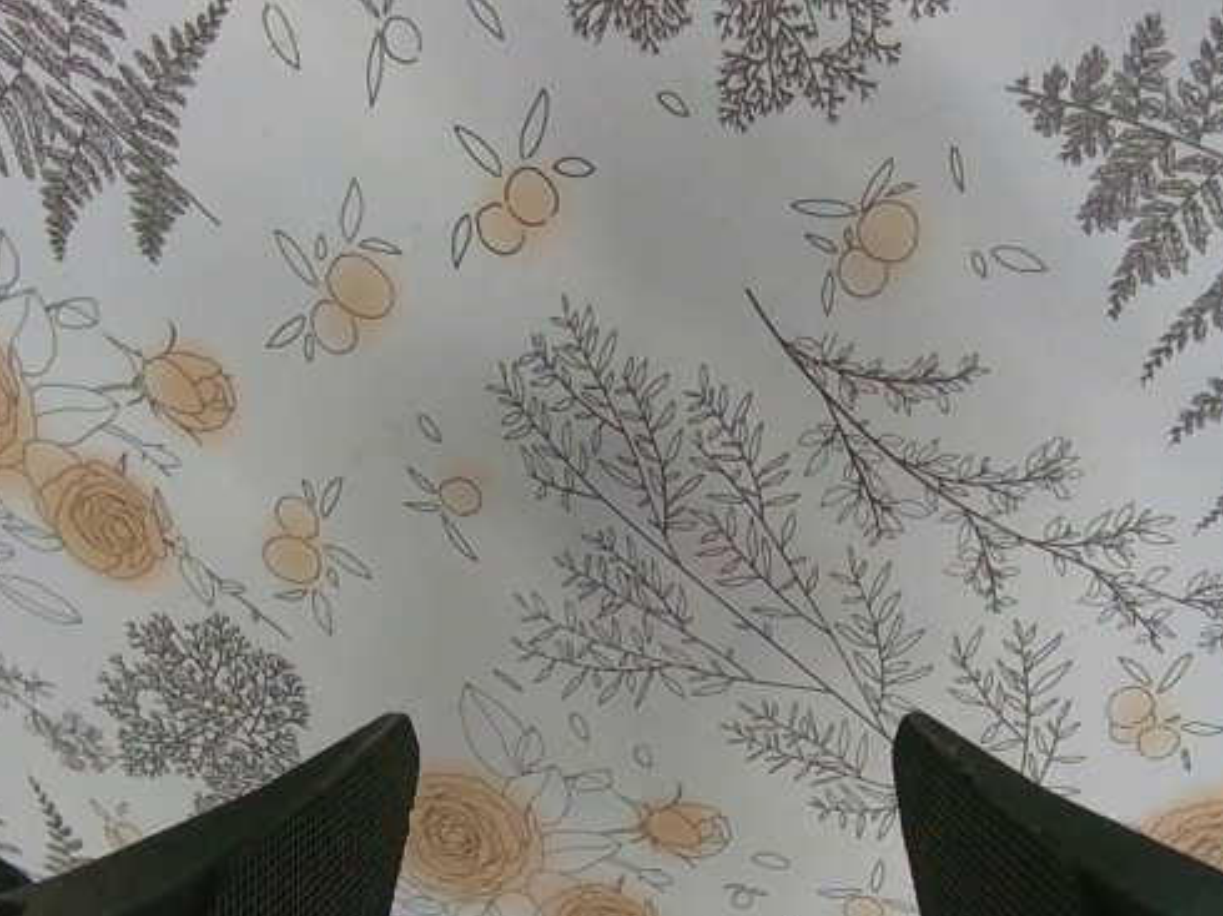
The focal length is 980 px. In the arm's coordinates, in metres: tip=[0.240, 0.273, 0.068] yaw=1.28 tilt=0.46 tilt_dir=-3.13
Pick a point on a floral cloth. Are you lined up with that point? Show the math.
Floral cloth: at (652, 395)
Spot straight below the gripper: (696, 590)
Error right in the picture ≈ -0.009 m
Error up in the picture ≈ 0.039 m
Picture right, in the arm's axes = (cos(yaw), sin(yaw)) = (cos(1.28), sin(1.28)) = (0.287, 0.958)
Picture up, in the arm's axes = (-sin(yaw), cos(yaw)) = (-0.958, 0.287)
Move = error right · picture right + error up · picture up = -0.009 · (0.287, 0.958) + 0.039 · (-0.958, 0.287) = (-0.040, 0.003) m
New position = tip + move = (0.240, 0.273) + (-0.040, 0.003) = (0.200, 0.276) m
Distance to move = √((-0.040)² + 0.003²) = 0.040 m
Lined up (within 0.02 m)? 0.040 ≥ 0.02, so no
